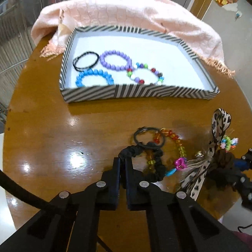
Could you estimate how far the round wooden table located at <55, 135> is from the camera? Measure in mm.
roughly 151 millimetres

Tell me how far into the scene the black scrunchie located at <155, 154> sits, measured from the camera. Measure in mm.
roughly 157 millimetres

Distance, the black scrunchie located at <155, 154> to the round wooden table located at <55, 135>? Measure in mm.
roughly 147 millimetres

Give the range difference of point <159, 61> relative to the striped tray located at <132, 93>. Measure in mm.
roughly 70 millimetres

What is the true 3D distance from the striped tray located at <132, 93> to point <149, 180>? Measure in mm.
roughly 127 millimetres

